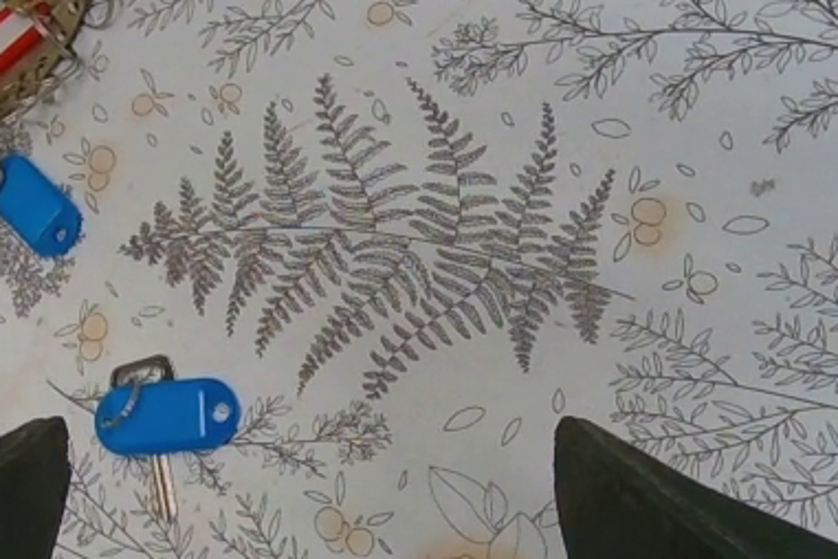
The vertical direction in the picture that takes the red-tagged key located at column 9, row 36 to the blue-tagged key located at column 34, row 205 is down.
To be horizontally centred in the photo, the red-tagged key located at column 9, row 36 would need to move right.
